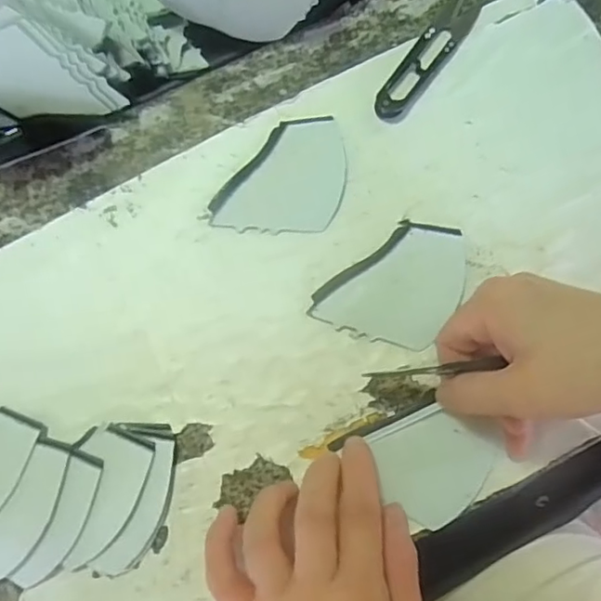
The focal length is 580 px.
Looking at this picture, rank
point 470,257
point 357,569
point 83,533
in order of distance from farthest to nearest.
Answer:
point 470,257 → point 83,533 → point 357,569

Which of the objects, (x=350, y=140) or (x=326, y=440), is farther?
(x=350, y=140)

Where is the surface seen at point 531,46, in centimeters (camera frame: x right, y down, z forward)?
(14.8, -16.2, 36.7)

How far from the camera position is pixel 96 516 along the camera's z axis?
30.2 centimetres

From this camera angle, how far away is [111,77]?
34.4 centimetres

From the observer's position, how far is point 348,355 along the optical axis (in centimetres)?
32.5

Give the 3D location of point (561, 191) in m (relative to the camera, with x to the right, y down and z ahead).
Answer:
(0.156, -0.065, 0.346)

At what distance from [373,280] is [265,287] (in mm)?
63

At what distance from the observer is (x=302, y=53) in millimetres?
369

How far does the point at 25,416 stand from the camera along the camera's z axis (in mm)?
320

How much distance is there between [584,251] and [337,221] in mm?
144

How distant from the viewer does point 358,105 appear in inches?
13.98

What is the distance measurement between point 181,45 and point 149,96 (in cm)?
4.3

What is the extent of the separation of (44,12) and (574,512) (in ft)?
1.595

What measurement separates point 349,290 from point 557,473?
0.756 feet

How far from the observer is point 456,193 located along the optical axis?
34.6 cm

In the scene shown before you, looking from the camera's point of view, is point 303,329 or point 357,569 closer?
point 357,569

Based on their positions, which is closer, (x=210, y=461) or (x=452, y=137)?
(x=210, y=461)

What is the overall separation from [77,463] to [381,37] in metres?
0.315

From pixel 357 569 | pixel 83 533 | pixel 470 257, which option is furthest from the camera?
pixel 470 257

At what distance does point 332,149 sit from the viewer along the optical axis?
35.0cm

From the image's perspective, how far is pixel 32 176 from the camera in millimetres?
355

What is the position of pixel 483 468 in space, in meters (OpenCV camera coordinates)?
(0.097, 0.089, 0.308)
